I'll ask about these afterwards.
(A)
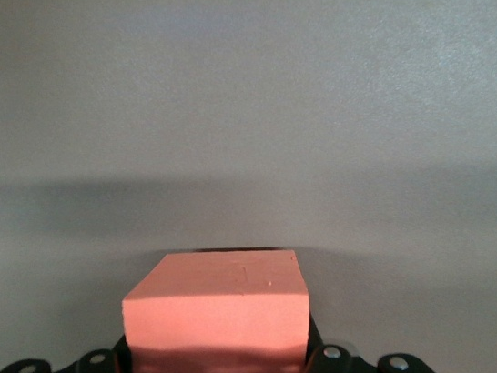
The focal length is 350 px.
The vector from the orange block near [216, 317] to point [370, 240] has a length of 10 centimetres.
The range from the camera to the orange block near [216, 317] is 11 centimetres.
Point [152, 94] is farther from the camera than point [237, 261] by 3 centimetres.
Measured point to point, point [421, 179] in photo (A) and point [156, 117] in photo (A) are 14 centimetres apart.
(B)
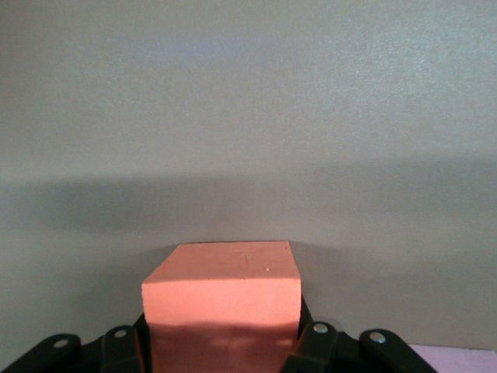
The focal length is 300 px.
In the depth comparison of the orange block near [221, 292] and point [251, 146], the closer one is the orange block near [221, 292].
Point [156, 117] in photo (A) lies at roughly 18 centimetres from the camera.
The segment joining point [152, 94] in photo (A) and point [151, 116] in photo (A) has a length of 1 centimetre.
